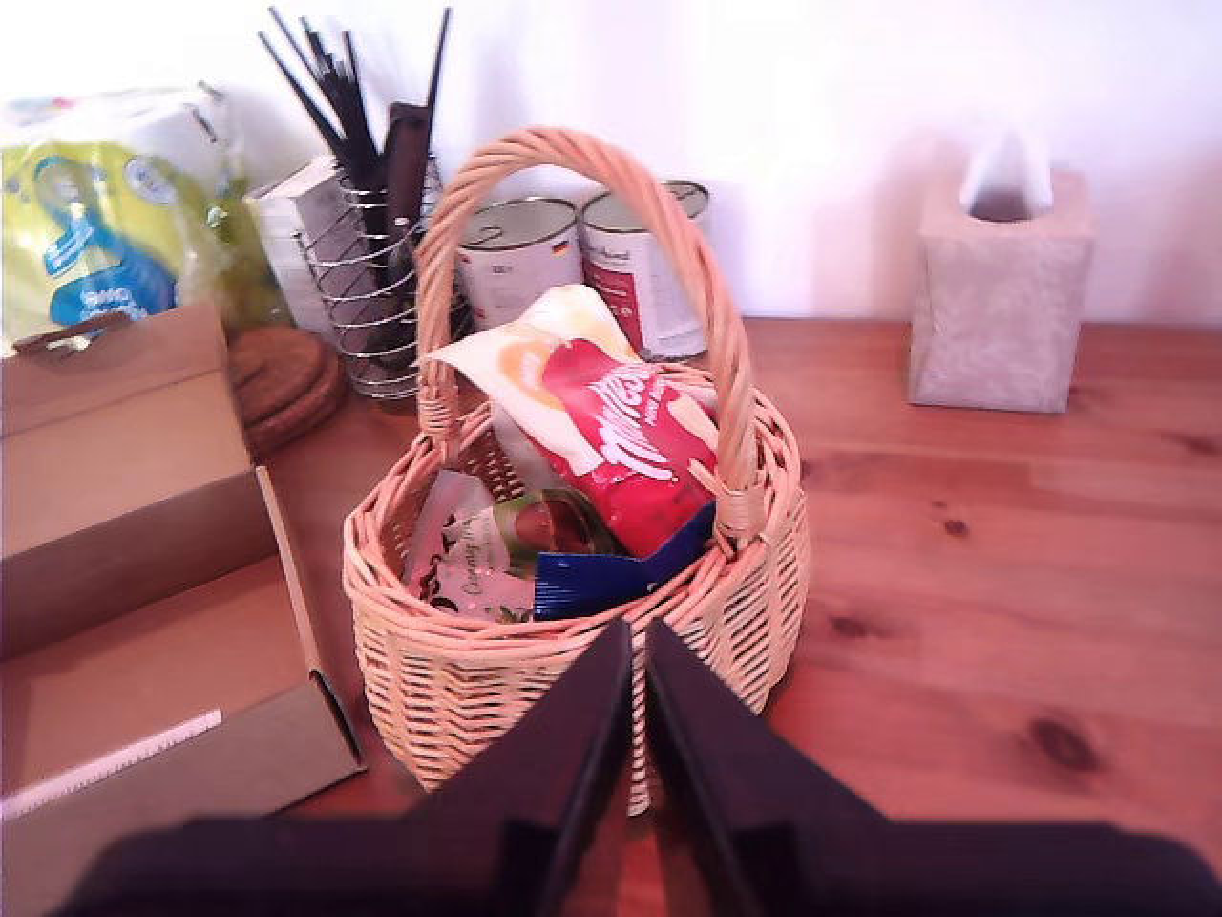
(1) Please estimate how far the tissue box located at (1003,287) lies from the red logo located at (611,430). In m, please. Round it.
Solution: 0.31 m
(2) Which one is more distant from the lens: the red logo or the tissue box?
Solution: the tissue box
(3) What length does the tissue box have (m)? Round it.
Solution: 0.17 m
